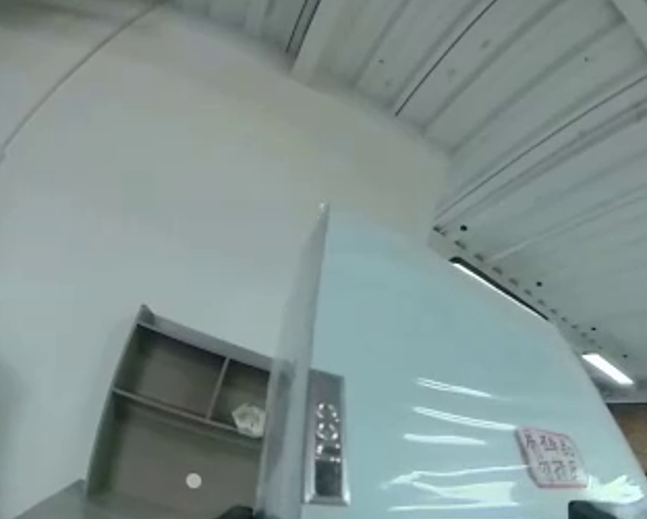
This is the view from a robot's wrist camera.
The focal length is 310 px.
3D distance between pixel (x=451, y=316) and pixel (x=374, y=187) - 62.1 inches
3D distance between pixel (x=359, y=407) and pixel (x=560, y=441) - 3.6 inches
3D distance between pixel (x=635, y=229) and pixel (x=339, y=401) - 106.6 inches
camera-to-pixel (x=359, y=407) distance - 3.3 inches
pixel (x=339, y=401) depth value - 3.3 inches
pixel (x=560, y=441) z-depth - 3.5 inches
